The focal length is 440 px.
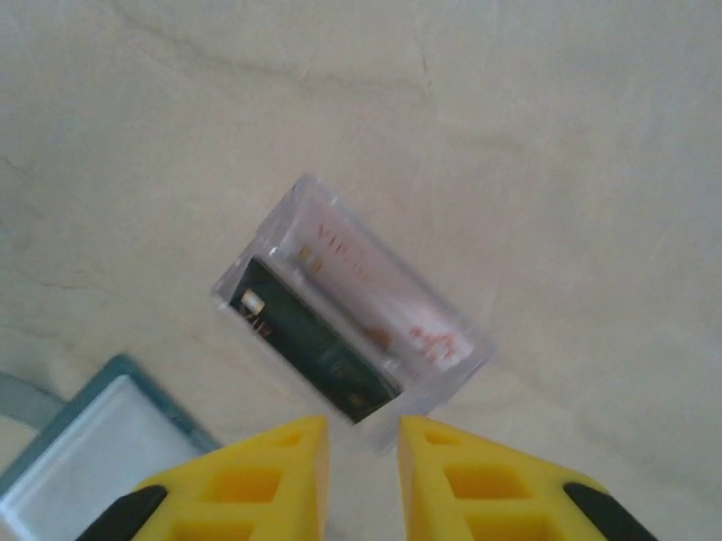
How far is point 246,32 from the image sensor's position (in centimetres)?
24.5

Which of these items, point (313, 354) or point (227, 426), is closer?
point (313, 354)

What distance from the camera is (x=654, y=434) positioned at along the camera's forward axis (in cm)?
22.8

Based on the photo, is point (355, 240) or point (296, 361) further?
point (296, 361)

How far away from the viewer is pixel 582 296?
9.16 inches

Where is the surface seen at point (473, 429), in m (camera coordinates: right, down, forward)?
(0.061, 0.082, 0.230)

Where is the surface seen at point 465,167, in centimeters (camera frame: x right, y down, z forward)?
(5.9, -5.6, 23.8)

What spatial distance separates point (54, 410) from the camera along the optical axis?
23.3 centimetres

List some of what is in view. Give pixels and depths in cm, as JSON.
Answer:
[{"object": "credit cards", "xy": [350, 327], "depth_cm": 18.6}]

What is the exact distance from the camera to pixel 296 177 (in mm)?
240

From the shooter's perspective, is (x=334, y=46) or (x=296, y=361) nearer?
(x=296, y=361)

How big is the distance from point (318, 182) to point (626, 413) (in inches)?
7.97

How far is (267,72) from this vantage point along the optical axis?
0.799 ft

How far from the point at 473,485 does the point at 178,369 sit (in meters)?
0.20

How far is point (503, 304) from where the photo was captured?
0.23m

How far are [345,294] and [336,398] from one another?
0.06 m

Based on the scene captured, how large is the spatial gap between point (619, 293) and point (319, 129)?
0.18 metres

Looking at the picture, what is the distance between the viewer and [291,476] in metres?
0.07
